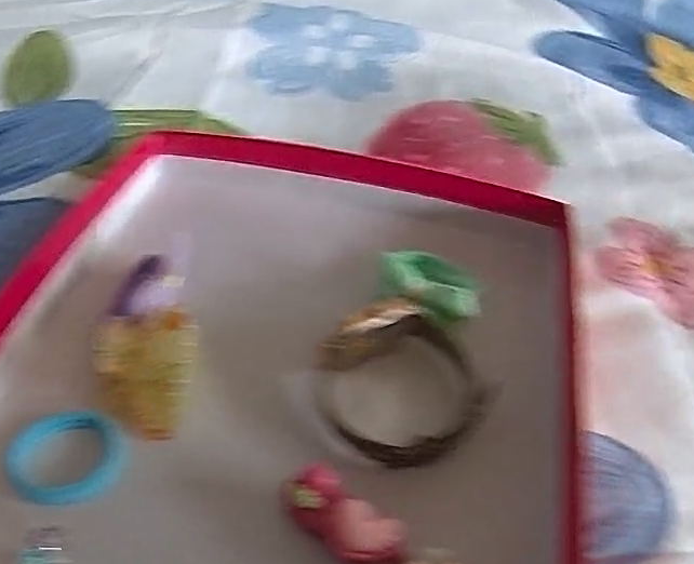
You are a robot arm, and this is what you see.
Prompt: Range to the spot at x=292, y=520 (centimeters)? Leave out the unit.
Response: 19.7

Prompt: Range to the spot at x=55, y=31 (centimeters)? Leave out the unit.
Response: 40.4

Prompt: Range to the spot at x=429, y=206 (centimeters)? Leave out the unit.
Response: 32.4

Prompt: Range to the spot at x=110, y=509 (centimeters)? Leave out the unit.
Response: 19.4

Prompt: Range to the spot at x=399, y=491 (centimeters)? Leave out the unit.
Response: 20.8

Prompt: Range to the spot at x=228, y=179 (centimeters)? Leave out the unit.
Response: 33.3

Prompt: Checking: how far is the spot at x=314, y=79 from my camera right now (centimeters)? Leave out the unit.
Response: 42.8

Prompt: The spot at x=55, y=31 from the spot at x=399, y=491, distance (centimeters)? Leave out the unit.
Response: 38.1

